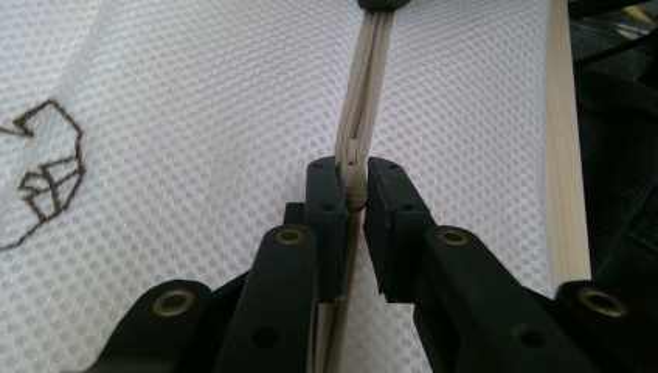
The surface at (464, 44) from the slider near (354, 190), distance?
Close to 10.8cm.
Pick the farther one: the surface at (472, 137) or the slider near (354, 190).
Farther: the surface at (472, 137)
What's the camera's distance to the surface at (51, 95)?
Around 12.4cm.
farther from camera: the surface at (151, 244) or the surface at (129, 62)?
That's the surface at (129, 62).
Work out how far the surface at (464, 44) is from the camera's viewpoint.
That's 16.2cm.
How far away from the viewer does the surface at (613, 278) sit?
Roughly 15.9cm from the viewpoint.
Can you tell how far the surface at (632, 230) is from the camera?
Looks like 16.4cm.
